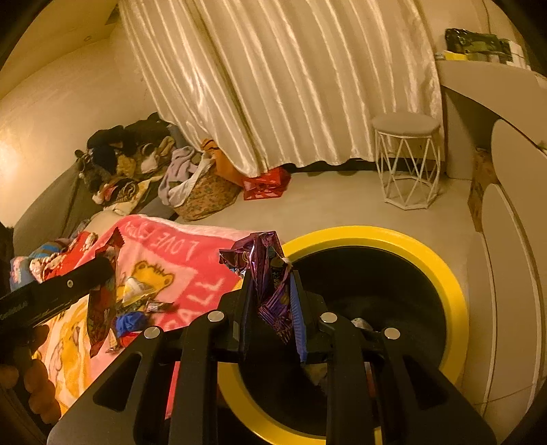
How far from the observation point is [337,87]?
950mm

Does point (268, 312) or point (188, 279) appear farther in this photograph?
point (188, 279)

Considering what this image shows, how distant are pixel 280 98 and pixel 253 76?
242 millimetres

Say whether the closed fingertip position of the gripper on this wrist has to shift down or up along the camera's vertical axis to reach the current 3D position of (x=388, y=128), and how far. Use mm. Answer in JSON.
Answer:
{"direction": "up", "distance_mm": 465}

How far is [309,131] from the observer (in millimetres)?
1232

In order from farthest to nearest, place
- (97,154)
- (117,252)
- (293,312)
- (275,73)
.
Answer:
(97,154) > (275,73) > (117,252) > (293,312)

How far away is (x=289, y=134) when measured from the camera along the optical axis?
130.1cm

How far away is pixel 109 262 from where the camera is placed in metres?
0.122

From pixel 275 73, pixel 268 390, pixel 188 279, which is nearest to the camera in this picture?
pixel 268 390

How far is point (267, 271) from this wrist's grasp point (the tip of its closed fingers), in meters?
0.023

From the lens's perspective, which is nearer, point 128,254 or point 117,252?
point 117,252

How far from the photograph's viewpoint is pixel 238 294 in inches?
3.64

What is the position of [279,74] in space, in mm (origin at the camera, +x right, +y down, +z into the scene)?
(42, -901, 1024)

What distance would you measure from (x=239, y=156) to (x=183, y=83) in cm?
81.2

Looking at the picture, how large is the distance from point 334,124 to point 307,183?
0.473 metres

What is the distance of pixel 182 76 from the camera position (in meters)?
1.242

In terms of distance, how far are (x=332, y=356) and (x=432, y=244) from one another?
37.35 inches

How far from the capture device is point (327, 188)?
132.4cm

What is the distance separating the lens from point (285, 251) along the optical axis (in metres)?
0.282

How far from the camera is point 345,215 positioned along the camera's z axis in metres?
1.081

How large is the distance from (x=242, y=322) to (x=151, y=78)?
2170mm

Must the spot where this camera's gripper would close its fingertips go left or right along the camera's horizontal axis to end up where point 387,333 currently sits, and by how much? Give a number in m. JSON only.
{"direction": "right", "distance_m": 0.044}

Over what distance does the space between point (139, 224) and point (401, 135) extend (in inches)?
41.96

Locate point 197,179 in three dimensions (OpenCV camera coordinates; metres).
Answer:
(-0.528, -0.318, 1.385)

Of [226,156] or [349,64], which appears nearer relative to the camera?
[349,64]

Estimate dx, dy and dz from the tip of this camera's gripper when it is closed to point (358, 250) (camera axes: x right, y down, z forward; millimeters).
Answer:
(113, -2, 133)

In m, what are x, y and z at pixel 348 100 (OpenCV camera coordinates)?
(0.428, -0.695, 0.977)
